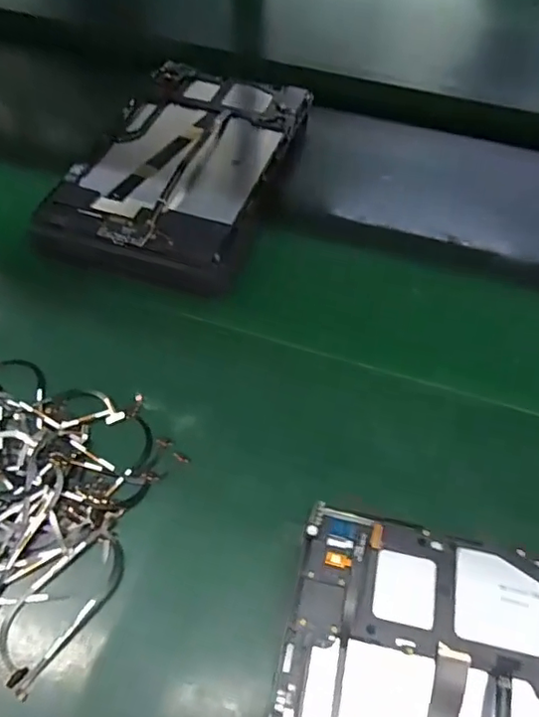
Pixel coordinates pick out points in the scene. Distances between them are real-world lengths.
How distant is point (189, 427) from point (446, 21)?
841 millimetres

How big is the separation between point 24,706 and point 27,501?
99 millimetres

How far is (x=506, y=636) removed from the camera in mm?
265

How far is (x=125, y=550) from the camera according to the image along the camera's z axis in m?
0.307

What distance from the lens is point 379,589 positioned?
0.305m

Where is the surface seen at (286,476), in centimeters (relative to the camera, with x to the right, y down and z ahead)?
(1.0, 7.1, 34.1)

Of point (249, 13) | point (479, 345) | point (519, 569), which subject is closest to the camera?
point (519, 569)

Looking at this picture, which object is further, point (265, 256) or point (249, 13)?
point (249, 13)

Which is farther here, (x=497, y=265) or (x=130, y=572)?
(x=497, y=265)

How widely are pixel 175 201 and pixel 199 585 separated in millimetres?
292

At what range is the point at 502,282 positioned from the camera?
0.491 metres

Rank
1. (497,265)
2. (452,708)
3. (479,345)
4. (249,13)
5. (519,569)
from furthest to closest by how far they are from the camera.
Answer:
(249,13) > (497,265) > (479,345) > (519,569) > (452,708)

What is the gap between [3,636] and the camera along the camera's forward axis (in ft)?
0.916

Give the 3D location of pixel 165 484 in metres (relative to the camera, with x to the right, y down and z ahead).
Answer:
(-0.060, 0.073, 0.327)

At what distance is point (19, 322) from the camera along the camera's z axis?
39.0 centimetres

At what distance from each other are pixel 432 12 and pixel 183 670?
950 millimetres

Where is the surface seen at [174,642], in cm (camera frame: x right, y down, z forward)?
(-4.8, 14.5, 28.9)

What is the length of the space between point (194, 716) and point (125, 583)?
0.235ft

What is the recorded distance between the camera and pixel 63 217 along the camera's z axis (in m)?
0.418

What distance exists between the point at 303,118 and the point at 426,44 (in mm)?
535

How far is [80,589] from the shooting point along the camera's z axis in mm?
293

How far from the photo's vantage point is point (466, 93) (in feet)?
3.068

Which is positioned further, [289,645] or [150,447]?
[150,447]
